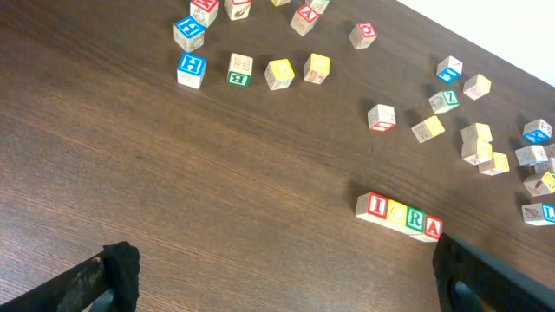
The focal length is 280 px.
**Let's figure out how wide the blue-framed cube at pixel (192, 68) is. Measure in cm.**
Approx. 3.4 centimetres

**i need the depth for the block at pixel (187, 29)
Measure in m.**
Approx. 0.378 metres

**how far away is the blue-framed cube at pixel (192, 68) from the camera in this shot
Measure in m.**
Approx. 0.361 metres

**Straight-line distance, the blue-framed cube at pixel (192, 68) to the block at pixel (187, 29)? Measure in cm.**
Approx. 6.2 centimetres

